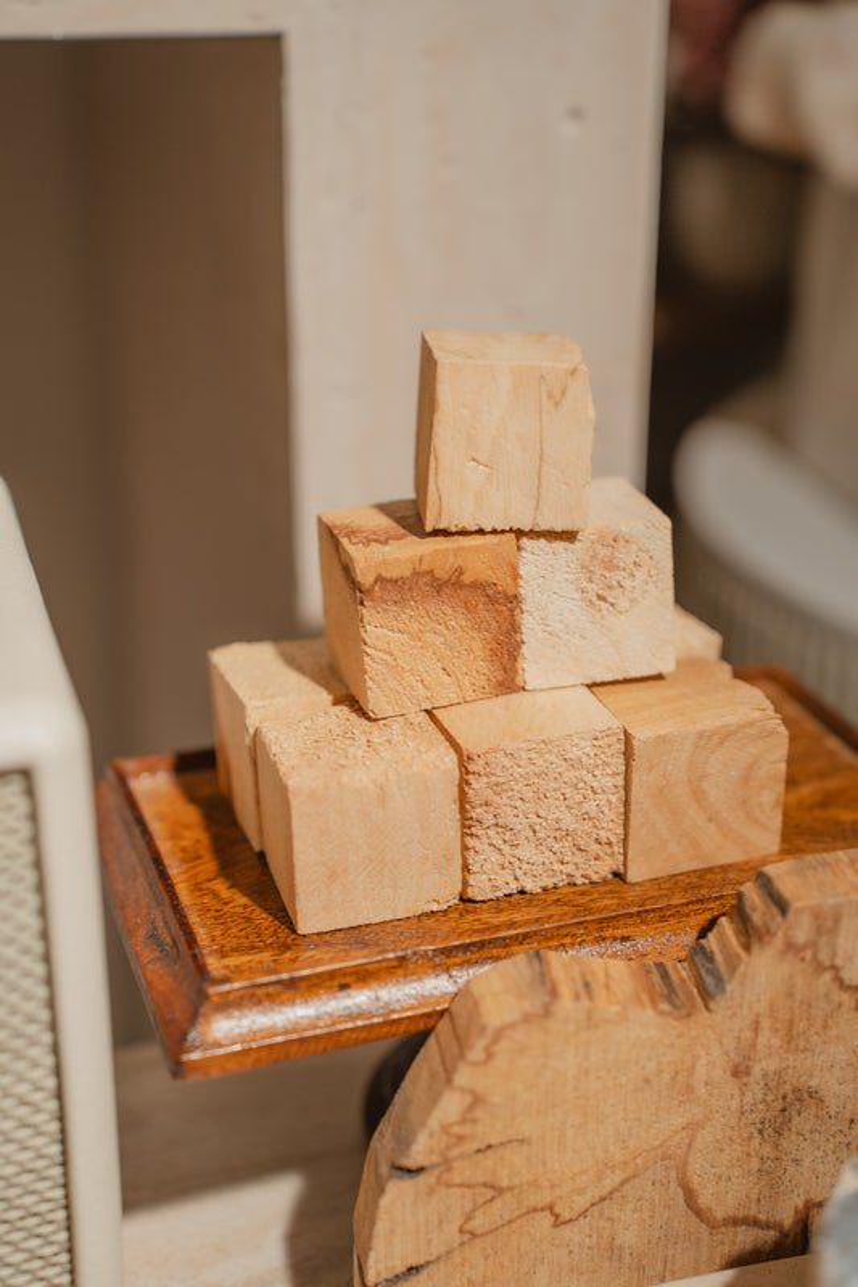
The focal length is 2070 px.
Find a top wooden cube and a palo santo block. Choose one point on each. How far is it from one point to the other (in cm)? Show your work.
Top wooden cube: pixel (503, 433), depth ≈ 45.0 cm
Palo santo block: pixel (359, 818), depth ≈ 44.5 cm
Gap across the image ≈ 8.9 cm
Depth gap = 45.0 - 44.5 = 0.5 cm
Straight-line distance = sqrt(gap across the image^2 + depth gap^2) = sqrt(8.9^2 + 0.5^2) = 8.9 cm
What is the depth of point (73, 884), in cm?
39.4
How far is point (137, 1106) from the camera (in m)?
0.57
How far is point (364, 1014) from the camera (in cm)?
43.7
